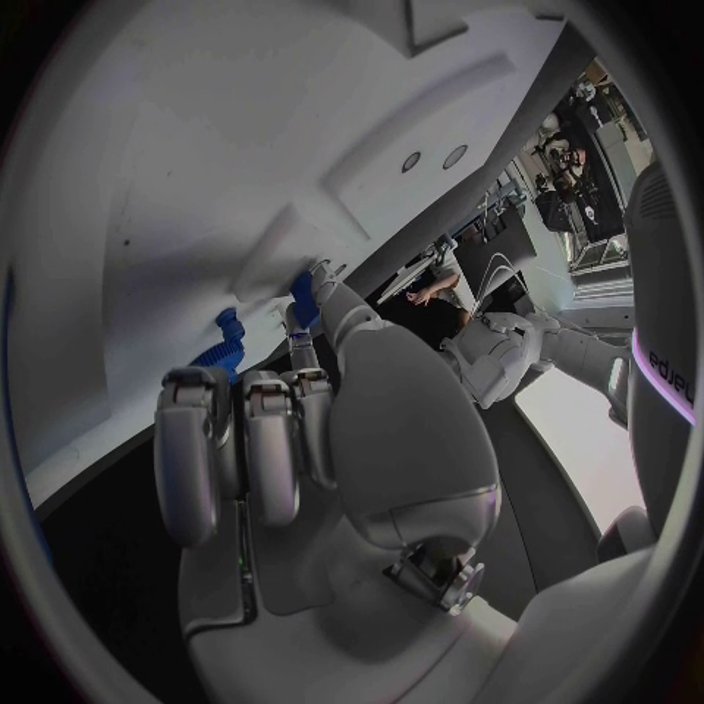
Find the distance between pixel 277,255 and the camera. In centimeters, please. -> It's 9.3 cm away.
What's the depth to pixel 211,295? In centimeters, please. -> Roughly 8.7 cm.
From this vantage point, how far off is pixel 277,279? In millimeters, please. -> Roughly 113 mm from the viewpoint.
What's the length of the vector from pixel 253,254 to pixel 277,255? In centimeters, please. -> It comes to 1.3 cm.
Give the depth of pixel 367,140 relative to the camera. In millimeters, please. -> It's roughly 66 mm from the lens.
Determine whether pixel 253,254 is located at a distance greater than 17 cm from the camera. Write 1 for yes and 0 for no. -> 0
